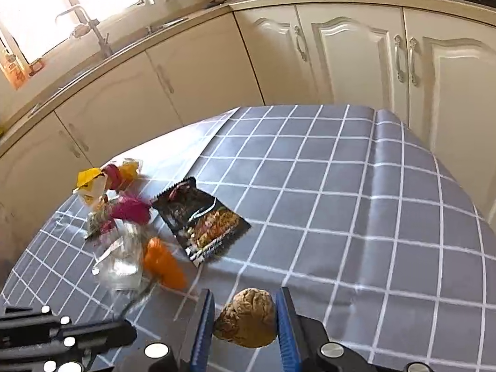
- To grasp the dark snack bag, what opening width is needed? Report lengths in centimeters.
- about 4.9 cm
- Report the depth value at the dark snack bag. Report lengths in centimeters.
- about 24.5 cm
